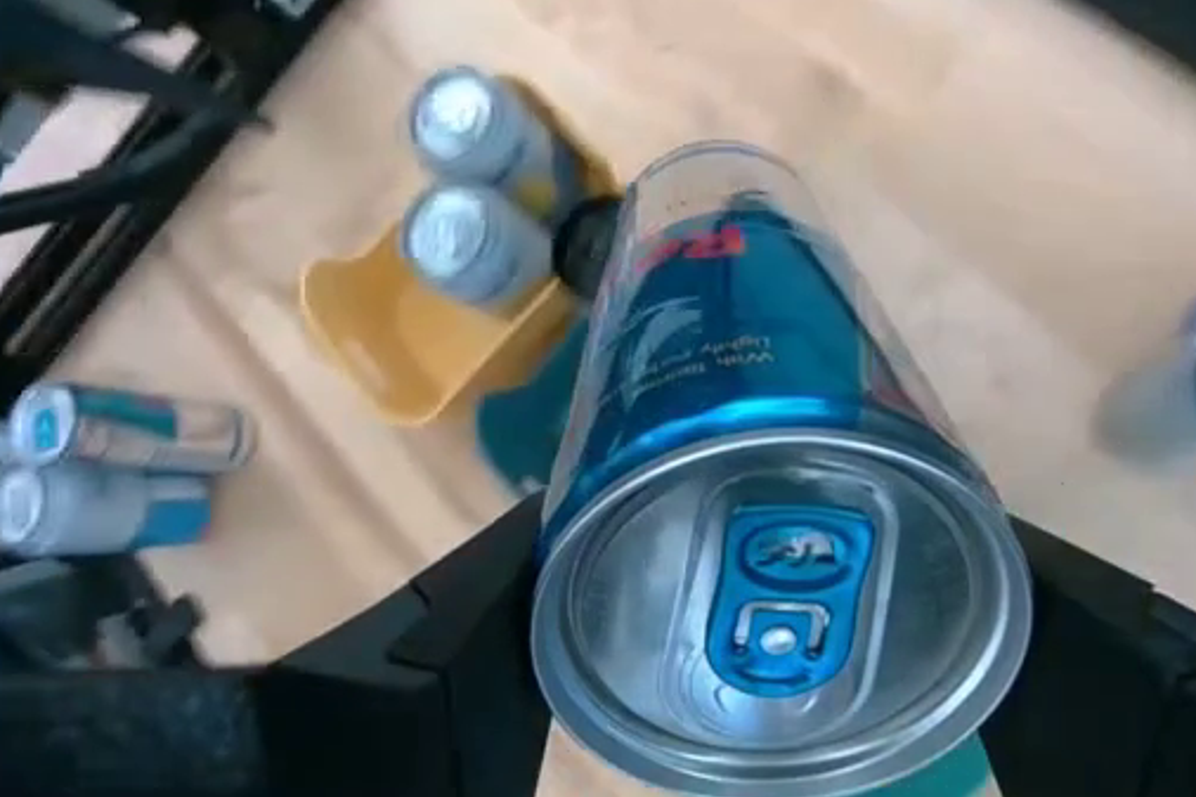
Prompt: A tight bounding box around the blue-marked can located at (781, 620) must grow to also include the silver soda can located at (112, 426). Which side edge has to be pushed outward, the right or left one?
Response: left

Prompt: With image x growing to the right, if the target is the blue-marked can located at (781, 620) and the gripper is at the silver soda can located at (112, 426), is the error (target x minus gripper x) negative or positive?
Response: positive

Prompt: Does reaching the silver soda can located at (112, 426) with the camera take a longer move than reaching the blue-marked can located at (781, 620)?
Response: yes

